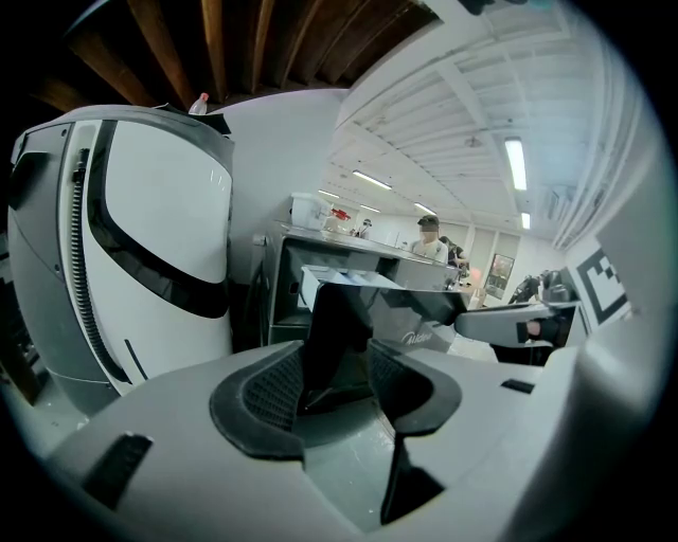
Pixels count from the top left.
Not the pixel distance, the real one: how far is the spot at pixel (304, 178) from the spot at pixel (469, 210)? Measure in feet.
It's about 16.5 feet.
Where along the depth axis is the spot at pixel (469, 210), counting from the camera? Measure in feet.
The spot at pixel (469, 210) sits about 12.7 feet away.
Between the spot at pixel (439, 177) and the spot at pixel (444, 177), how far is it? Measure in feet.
Approximately 0.4 feet.
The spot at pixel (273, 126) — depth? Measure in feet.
3.7 feet.
